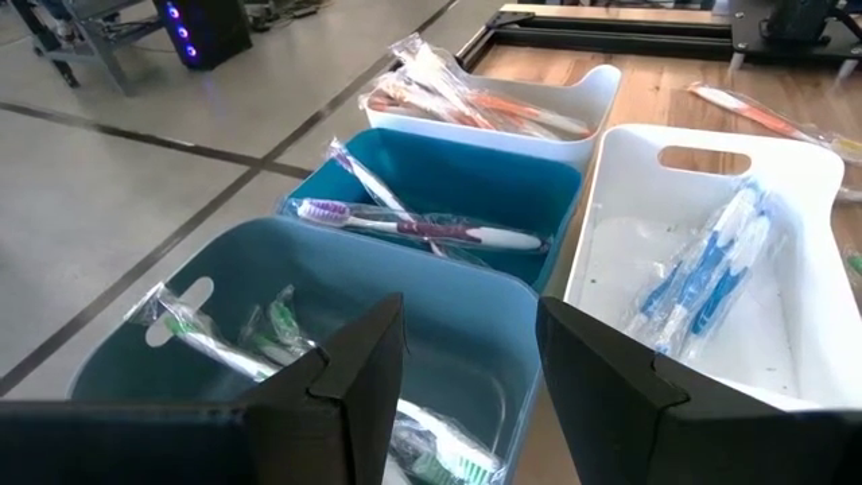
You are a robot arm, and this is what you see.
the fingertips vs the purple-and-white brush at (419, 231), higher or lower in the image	lower
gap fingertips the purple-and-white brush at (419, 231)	8 inches
